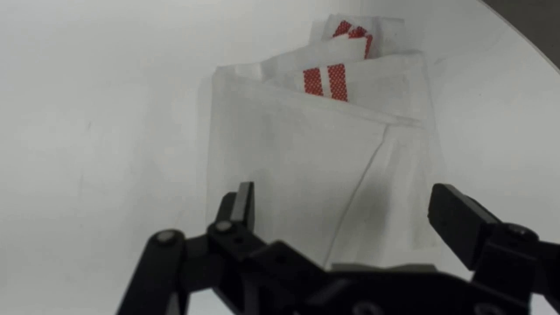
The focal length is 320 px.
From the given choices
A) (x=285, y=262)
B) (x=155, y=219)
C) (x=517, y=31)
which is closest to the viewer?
(x=285, y=262)

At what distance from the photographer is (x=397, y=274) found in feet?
0.317

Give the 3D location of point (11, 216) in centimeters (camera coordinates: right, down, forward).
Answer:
(-22.4, 4.8, 26.7)

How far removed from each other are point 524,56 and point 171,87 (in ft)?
0.805

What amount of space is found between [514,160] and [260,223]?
0.182 m

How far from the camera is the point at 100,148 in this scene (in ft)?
0.829

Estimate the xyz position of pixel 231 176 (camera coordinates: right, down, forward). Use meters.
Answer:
(-0.037, 0.013, 0.238)

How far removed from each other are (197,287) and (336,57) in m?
0.168

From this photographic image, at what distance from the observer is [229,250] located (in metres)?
0.103

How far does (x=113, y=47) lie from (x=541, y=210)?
332 millimetres

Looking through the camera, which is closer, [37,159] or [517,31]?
[517,31]

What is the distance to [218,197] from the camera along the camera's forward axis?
0.797 ft

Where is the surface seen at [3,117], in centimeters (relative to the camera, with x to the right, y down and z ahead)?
(-22.4, -3.4, 25.8)

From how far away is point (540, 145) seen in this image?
0.718ft

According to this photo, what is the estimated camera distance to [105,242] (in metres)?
0.261

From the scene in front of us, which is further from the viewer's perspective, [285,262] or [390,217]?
[390,217]

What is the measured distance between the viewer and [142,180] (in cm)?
25.2

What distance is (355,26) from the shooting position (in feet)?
0.719

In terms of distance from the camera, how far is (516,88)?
0.706 ft

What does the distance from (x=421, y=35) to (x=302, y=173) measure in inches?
4.86

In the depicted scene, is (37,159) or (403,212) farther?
(37,159)

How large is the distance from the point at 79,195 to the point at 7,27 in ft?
0.467

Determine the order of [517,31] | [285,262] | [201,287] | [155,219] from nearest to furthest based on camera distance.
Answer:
[285,262] → [201,287] → [517,31] → [155,219]
